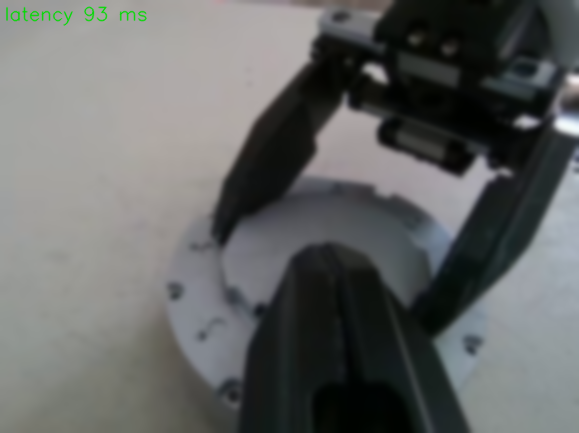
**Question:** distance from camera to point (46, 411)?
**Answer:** approx. 11.9 centimetres

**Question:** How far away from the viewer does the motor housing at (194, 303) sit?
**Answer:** approx. 11.2 centimetres

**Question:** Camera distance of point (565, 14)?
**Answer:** approx. 11.1 centimetres

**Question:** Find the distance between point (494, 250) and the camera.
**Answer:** approx. 9.6 centimetres

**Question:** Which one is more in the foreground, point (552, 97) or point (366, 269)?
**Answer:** point (366, 269)

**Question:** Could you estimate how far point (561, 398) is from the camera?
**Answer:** approx. 13.3 centimetres

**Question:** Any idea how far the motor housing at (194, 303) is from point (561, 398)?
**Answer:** approx. 12.4 centimetres

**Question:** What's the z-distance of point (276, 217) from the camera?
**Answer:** approx. 13.1 centimetres

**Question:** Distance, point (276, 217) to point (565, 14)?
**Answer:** approx. 9.9 centimetres

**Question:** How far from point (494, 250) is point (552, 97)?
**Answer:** approx. 4.2 centimetres

